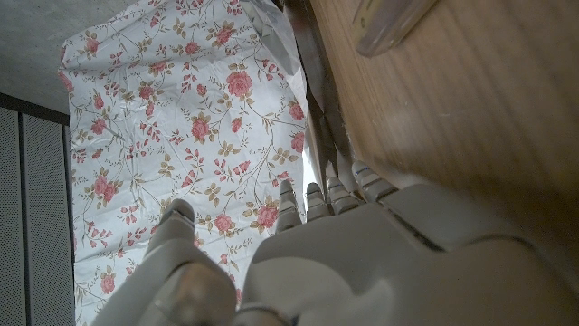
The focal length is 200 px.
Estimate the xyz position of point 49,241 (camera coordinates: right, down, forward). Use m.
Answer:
(-1.328, 0.381, 1.135)

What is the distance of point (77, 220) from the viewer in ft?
2.173

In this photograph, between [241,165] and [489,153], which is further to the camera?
[241,165]

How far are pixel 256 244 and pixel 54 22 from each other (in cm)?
124.4

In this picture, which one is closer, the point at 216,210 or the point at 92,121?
the point at 216,210

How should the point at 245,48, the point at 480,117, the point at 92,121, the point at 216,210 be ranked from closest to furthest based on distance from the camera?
the point at 480,117 < the point at 216,210 < the point at 245,48 < the point at 92,121

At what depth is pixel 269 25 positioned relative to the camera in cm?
34.4

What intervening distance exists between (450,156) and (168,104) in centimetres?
75.3

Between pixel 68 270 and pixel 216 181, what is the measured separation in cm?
130.9

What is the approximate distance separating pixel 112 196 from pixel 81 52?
1.947 ft

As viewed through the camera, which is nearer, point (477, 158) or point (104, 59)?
point (477, 158)

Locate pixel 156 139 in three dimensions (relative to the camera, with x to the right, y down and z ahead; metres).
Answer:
(-0.421, -0.084, 0.658)

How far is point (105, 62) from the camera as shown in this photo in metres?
0.785

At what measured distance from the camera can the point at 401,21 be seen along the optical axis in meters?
0.084

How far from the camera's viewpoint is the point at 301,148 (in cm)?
57.1

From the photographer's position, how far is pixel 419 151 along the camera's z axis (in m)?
0.122

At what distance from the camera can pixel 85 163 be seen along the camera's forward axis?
703 mm

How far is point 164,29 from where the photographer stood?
2.438 feet

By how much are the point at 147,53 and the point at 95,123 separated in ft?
0.986

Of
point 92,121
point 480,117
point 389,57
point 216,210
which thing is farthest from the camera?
point 92,121

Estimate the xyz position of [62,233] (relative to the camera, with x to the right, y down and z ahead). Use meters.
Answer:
(-1.323, 0.358, 1.200)

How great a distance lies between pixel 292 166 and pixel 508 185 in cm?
49.5

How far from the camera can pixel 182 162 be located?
635 mm
